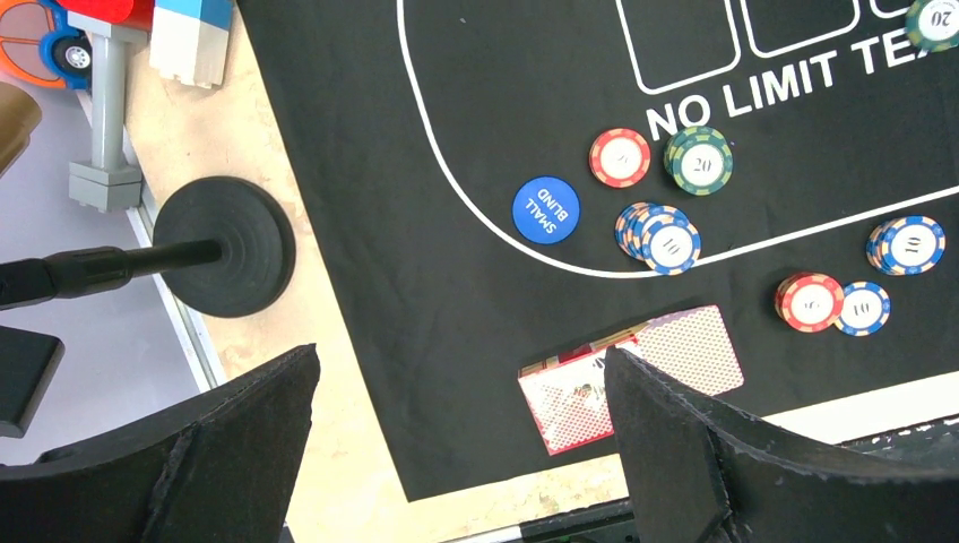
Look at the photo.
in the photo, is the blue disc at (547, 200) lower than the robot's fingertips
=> no
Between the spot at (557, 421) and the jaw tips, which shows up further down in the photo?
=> the spot at (557, 421)
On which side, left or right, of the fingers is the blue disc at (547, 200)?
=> right
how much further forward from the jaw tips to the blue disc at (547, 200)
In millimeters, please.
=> 195 mm
